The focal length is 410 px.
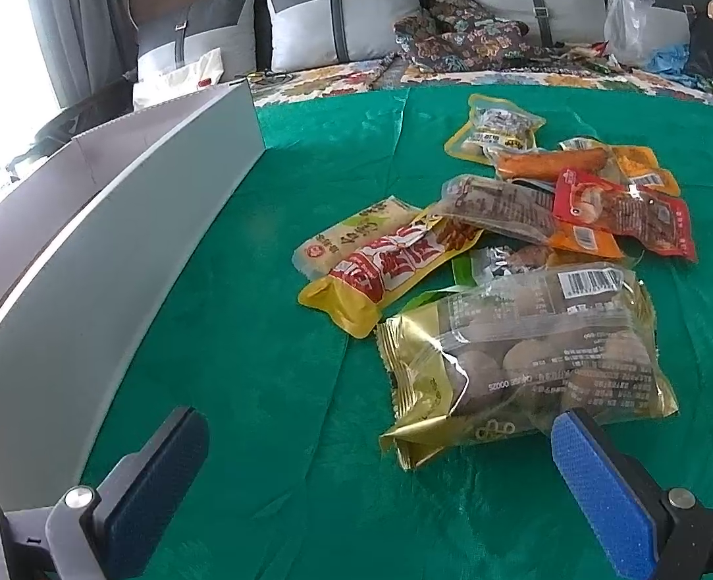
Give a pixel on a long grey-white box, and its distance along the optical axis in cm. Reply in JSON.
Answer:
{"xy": [62, 268], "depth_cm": 19.3}

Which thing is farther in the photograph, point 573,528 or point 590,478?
point 573,528

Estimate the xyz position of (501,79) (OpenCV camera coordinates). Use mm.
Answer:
(353, -524, 863)

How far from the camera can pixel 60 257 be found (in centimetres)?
19.2

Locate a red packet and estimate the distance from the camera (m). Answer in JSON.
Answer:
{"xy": [624, 217], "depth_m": 0.245}

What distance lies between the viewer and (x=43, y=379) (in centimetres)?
17.2

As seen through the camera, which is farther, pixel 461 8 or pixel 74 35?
pixel 74 35

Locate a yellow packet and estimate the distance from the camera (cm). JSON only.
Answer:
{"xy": [495, 127], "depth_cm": 38.1}

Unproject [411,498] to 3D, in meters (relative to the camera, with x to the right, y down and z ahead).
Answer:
(0.023, 0.092, 0.160)

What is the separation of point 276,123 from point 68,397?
1.688 ft

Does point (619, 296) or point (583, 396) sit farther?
point (619, 296)

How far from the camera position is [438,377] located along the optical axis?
0.155m

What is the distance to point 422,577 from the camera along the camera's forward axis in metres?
0.133

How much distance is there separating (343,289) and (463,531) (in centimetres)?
15.0

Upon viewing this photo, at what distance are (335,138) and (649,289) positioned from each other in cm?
39.7

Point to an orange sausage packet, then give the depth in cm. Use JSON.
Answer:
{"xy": [552, 163], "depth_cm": 30.6}

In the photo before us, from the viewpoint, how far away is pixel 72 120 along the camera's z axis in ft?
4.202

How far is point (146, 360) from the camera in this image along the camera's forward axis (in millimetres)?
252

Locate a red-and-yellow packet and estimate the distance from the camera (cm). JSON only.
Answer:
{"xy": [385, 268], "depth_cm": 25.3}

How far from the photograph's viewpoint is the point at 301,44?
122.2 centimetres

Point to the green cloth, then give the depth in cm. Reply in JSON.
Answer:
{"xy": [268, 381], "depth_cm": 22.4}

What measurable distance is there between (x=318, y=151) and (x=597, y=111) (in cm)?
39.1

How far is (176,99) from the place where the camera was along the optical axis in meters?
0.435
